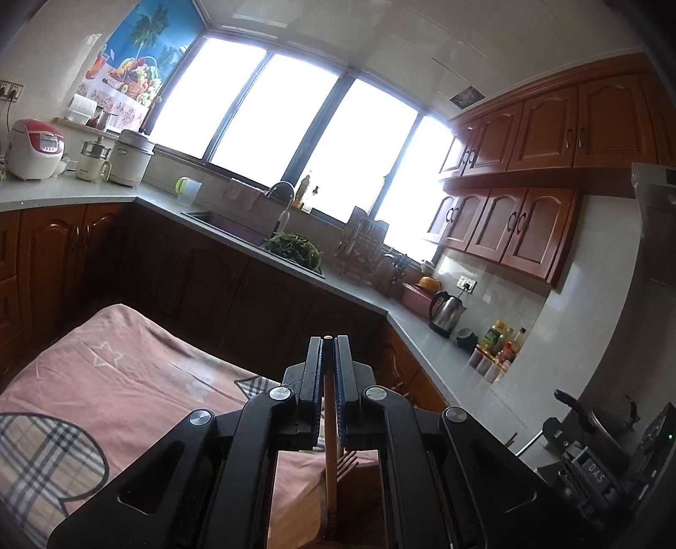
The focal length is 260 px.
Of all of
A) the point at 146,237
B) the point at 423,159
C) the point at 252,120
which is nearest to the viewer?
the point at 146,237

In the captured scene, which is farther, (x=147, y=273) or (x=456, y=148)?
(x=456, y=148)

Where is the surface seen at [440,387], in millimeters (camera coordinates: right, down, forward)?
(350, 334, 688)

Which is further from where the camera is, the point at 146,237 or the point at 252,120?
the point at 252,120

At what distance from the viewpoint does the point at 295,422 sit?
6.9cm

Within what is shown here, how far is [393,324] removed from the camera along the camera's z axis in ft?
3.78

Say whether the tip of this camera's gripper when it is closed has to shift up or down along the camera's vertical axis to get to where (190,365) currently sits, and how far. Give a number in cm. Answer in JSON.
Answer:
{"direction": "down", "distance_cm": 11.4}

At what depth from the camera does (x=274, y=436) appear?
63 mm

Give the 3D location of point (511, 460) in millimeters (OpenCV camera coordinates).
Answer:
(48, 47, 41)

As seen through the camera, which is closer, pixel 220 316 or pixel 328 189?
pixel 220 316

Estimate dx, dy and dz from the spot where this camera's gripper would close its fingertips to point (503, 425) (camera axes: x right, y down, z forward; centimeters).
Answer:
(51.4, 39.3, 40.0)

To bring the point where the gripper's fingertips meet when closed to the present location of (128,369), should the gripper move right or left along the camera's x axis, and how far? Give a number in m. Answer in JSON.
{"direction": "left", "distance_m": 0.289}

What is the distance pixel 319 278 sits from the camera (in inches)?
48.32

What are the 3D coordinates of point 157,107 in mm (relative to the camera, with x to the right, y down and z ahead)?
(-1374, -1388, 1467)

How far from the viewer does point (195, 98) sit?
1545mm

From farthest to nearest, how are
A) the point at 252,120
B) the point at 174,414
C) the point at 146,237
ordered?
the point at 252,120
the point at 146,237
the point at 174,414

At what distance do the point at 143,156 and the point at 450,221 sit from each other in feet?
6.17

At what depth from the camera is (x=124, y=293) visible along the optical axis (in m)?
1.12

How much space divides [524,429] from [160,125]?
282.5 cm

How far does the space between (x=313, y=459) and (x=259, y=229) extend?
1.49 meters

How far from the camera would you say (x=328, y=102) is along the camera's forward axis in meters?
1.67

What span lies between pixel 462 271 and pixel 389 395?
1842 mm

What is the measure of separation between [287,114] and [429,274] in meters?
1.64

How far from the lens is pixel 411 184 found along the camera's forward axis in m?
1.90

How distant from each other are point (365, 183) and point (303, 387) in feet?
6.41

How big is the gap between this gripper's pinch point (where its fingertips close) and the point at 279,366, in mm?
1270

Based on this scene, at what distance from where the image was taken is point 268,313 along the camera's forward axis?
122.5cm
